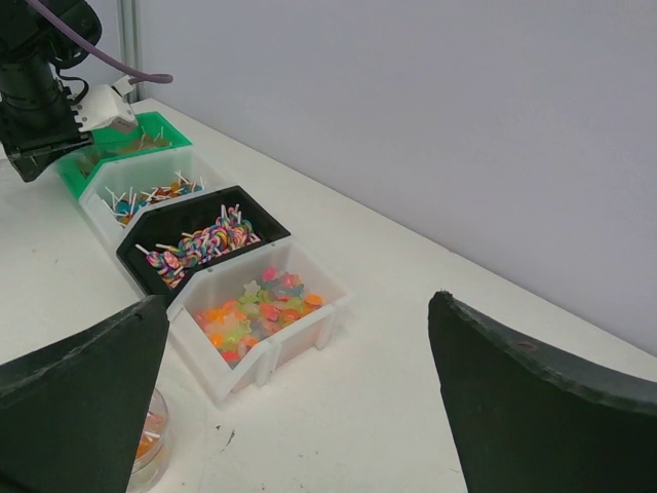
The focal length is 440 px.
Question: What's the distance from my viewpoint to the spot at 392,347, in millimetres? Leave out the unit.
Answer: 567

Question: What's the distance to the spot at 596,113 from the camera position, in millimetres? Leave out the unit.
Answer: 549

Question: how far away is the spot at 108,92 from the camera in this shot
Measure in millimetres. Leave out the unit.
Answer: 554

